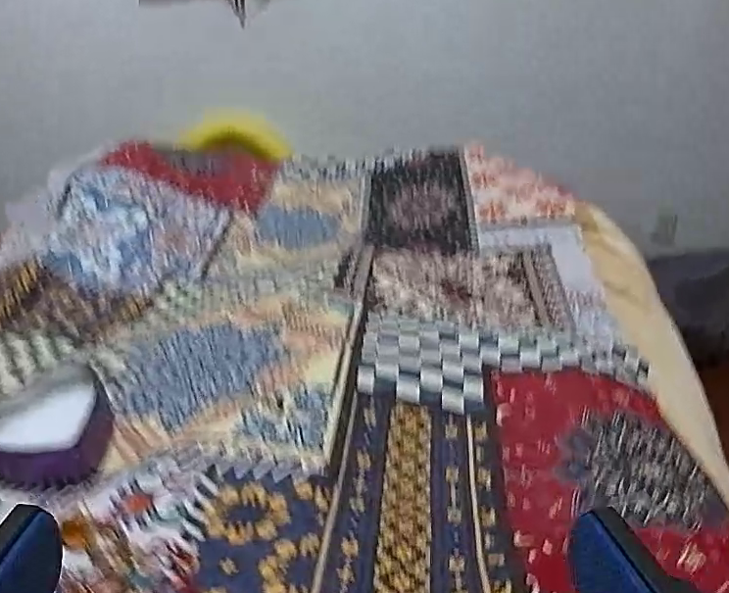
Question: Determine whether the point at [461, 524] or the point at [308, 8] is closer to the camera.
Answer: The point at [461, 524].

Question: What depth does the camera see the point at [326, 247] at? Report lengths in centimeters.
Answer: 75.1 centimeters.

Question: Out of the point at [222, 533] and the point at [583, 408], which one is the farther away?
Answer: The point at [583, 408].

Question: Camera-to-point at [245, 39] range? Report lengths in centimeters.
Answer: 140.4 centimeters.

Question: Distance of the point at [90, 572] from camera < 31 centimeters? Answer yes or no.
Answer: Yes.

Question: How far are the point at [461, 524] and the point at [90, 572] from each other? Report lengths in centimeters.
Answer: 18.0 centimeters.

